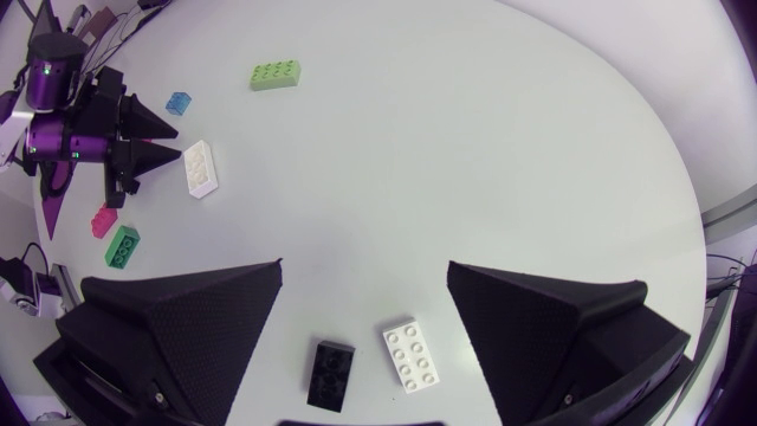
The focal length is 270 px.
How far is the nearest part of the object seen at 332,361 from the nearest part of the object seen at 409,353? about 3 cm
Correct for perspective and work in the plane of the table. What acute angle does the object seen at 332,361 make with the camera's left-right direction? about 80°
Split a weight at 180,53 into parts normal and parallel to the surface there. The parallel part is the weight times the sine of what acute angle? about 0°
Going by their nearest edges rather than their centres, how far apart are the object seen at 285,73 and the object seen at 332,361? about 29 cm
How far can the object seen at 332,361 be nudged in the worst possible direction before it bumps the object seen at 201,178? about 20 cm
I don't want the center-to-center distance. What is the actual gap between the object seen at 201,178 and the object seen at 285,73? about 10 cm
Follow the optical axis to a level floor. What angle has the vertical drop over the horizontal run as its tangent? about 75°
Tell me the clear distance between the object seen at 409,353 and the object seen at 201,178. about 23 cm
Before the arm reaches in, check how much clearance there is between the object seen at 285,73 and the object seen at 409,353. about 29 cm
